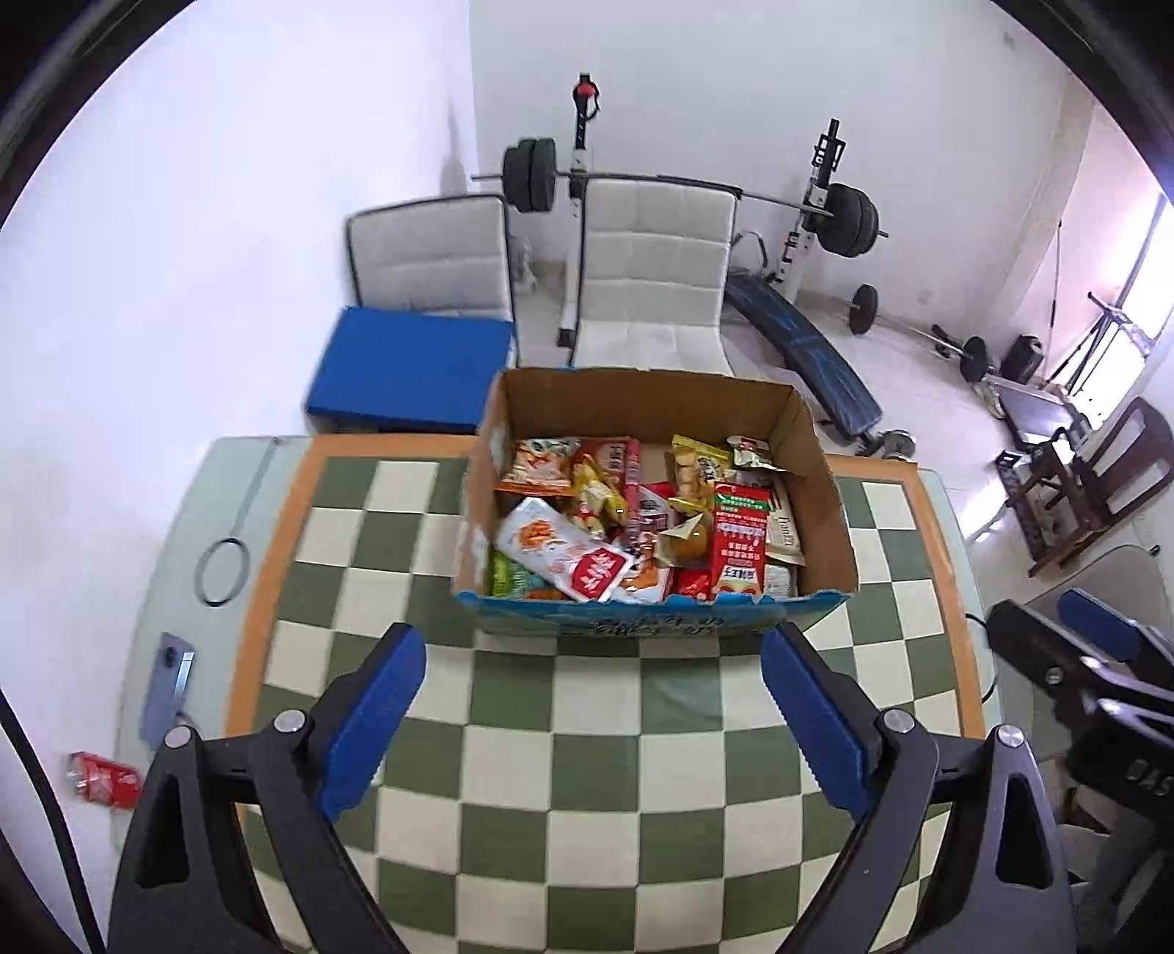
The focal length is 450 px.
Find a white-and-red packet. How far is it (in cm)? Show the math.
Pixel: (566, 551)
Opposite edges: (544, 579), (578, 526)
Size in the image = √((578 − 544)² + (579 − 526)²) = 63 px
Real size ≈ 6.2 cm
Depth = focal length × real size ÷ size in the image = 450 × 6.2 ÷ 63 = 44.3 cm
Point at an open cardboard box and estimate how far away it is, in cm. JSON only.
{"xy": [830, 514], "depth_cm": 39.1}
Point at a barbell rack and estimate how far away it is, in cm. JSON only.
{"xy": [837, 213], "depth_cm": 146.5}
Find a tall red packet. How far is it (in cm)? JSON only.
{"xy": [739, 547], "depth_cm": 41.1}
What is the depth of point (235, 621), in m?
0.405
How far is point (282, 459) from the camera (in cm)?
54.3
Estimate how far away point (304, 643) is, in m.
0.397
